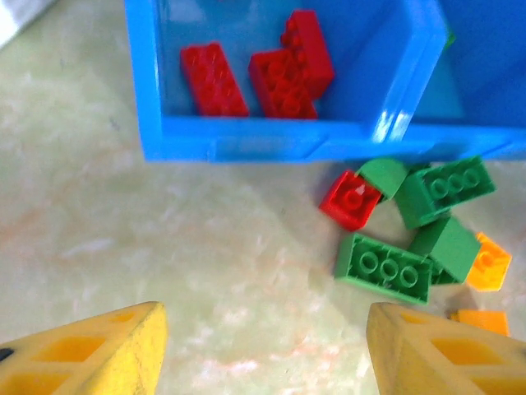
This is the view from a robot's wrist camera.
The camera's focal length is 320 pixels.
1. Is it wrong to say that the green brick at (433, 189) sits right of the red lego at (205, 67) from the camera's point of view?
no
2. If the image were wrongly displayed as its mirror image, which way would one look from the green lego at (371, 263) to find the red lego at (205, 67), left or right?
right
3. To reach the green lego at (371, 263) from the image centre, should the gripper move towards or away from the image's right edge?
towards
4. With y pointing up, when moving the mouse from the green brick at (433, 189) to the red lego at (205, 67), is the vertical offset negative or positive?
positive
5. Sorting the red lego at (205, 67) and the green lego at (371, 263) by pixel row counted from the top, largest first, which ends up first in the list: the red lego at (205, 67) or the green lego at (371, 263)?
the green lego
